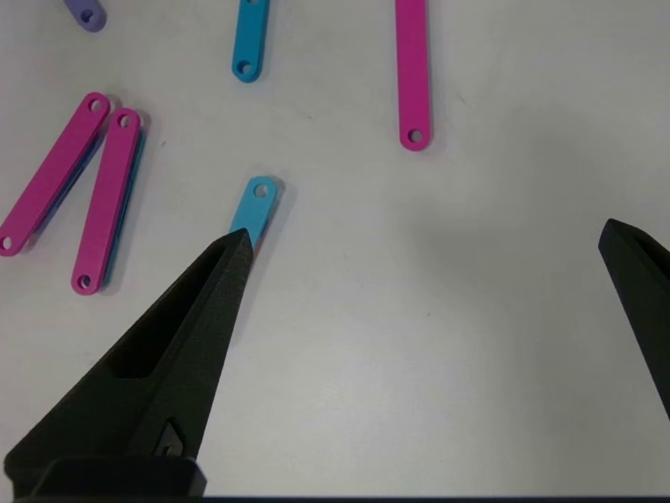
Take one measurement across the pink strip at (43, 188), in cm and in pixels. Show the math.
Actual span ≈ 12.9 cm
Endpoints: (1, 255), (104, 96)
Span in pixels = sqrt((104 - 1)^2 + (255 - 96)^2) = 189 px
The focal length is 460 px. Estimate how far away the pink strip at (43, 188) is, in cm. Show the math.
Depth = focal length * actual span / span in pixels = 460 * 12.9 / 189 = 31.4 cm
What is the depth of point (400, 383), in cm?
29.2
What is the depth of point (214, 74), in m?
0.319
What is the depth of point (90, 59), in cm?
32.7
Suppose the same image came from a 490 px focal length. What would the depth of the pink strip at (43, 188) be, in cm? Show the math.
Depth = focal length * actual span / span in pixels = 490 * 12.9 / 189 = 33.4 cm
